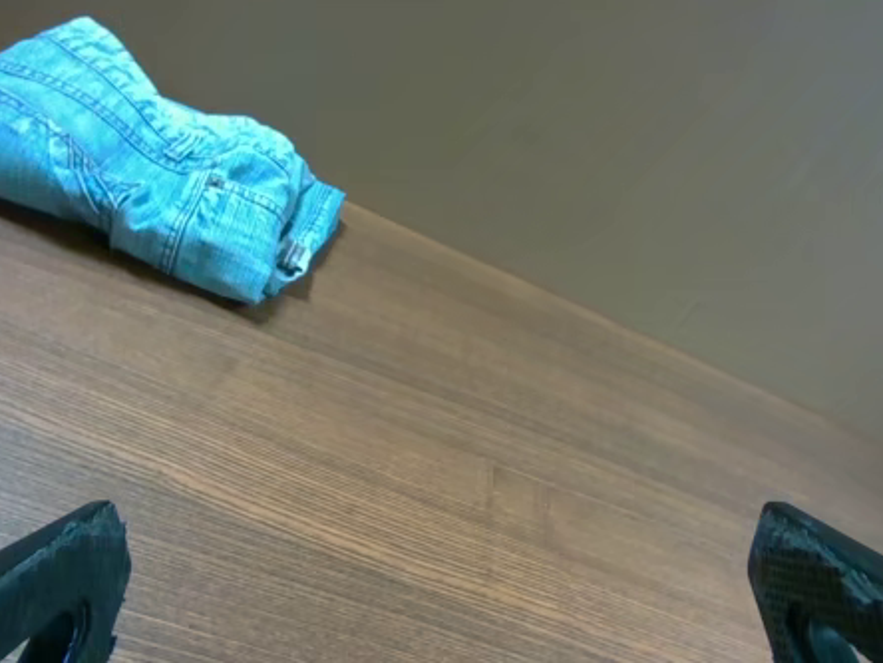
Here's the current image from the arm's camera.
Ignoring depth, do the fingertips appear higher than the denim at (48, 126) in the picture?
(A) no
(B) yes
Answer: (A) no
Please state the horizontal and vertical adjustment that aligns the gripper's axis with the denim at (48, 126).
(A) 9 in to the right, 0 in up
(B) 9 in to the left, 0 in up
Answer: (B) 9 in to the left, 0 in up
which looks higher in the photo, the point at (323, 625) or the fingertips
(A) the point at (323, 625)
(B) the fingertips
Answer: (B) the fingertips
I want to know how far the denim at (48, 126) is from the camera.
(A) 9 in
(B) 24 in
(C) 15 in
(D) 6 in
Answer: (C) 15 in
